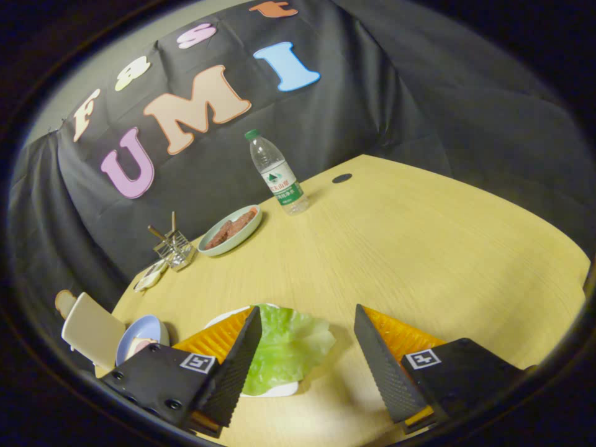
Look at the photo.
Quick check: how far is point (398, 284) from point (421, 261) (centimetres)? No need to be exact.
4 cm
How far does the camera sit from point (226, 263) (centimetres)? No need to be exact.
44 cm
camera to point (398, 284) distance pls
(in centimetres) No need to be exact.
19 cm
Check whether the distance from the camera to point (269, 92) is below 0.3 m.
No
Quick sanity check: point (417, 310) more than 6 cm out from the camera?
Yes
